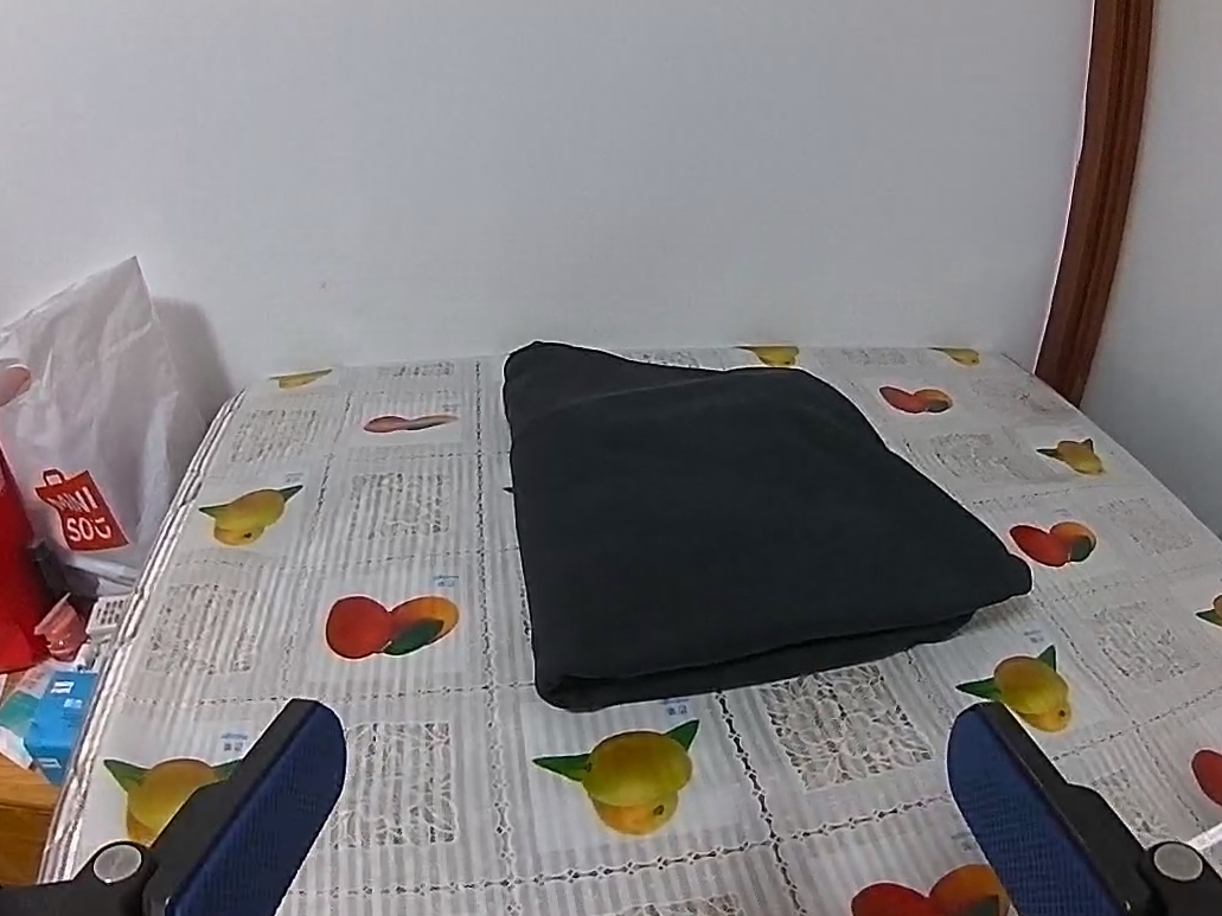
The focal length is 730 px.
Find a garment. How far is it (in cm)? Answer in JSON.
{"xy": [714, 527], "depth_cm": 41.1}
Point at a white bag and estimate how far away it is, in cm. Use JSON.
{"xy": [95, 421], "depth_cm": 52.6}
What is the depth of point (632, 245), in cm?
69.4
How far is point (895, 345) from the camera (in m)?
0.818
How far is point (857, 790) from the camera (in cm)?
33.3
